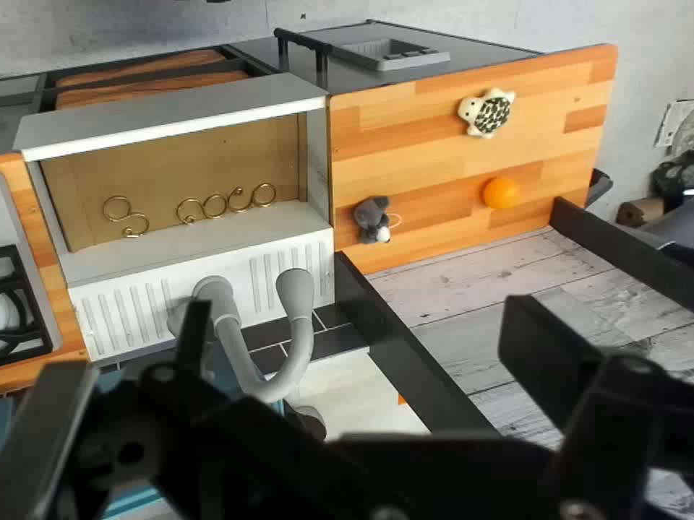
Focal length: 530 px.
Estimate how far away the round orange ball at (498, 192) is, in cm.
68.3
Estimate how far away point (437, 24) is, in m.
1.221
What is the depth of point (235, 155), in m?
0.666
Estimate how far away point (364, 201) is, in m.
0.655
